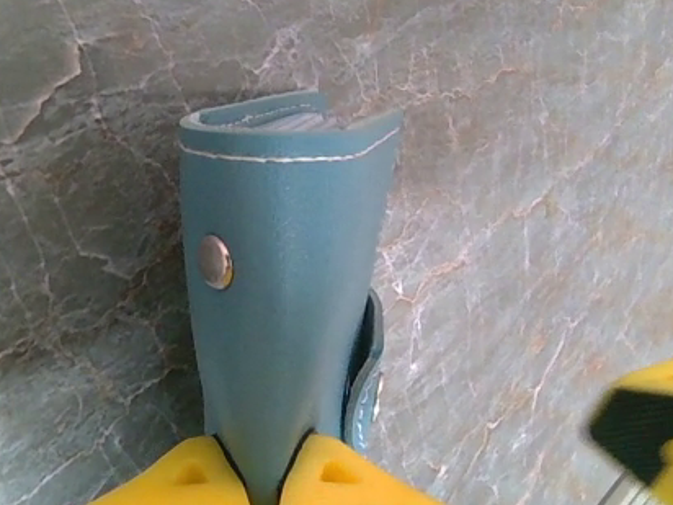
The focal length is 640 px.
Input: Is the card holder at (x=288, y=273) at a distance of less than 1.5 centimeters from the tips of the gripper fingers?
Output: No
